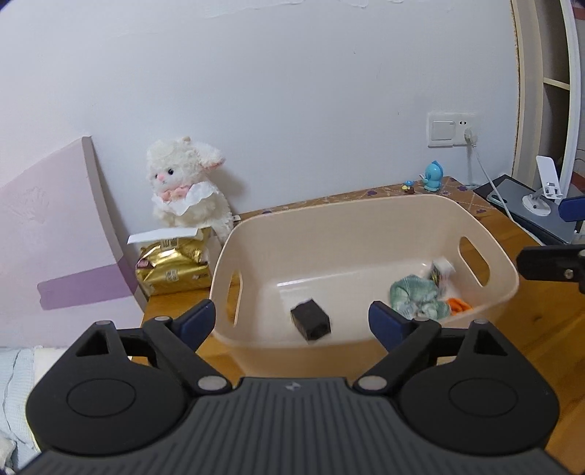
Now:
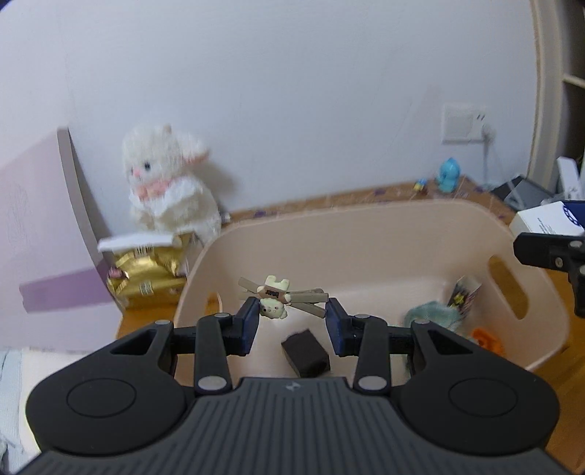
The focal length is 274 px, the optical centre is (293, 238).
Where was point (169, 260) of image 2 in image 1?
[193, 250]
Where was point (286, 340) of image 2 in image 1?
[295, 308]
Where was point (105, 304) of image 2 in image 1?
[124, 298]
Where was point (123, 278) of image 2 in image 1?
[150, 268]
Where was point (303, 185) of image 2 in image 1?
[303, 188]
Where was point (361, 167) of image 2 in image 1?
[354, 171]
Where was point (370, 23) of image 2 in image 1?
[360, 43]
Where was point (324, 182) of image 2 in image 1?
[322, 185]
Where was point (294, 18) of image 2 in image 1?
[294, 41]
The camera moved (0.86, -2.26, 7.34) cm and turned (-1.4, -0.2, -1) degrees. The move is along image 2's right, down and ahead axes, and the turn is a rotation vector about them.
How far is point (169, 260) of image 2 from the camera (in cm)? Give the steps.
Match in image 1: (193, 250)
Lens distortion: too large to triangulate
Depth by eye: about 33.6 cm
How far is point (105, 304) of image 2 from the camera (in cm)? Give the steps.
Match in image 1: (124, 298)
Lens distortion: too large to triangulate
Depth by eye: about 48.5 cm
